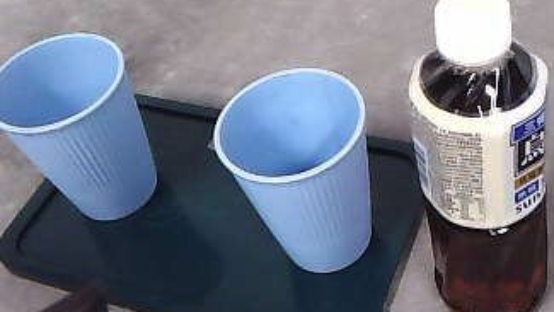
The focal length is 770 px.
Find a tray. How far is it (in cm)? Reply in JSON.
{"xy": [203, 278], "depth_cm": 47.4}
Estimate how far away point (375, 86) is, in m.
0.572
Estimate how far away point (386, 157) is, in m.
0.520
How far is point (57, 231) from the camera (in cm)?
51.5
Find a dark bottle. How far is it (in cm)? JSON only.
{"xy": [488, 162], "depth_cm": 32.8}
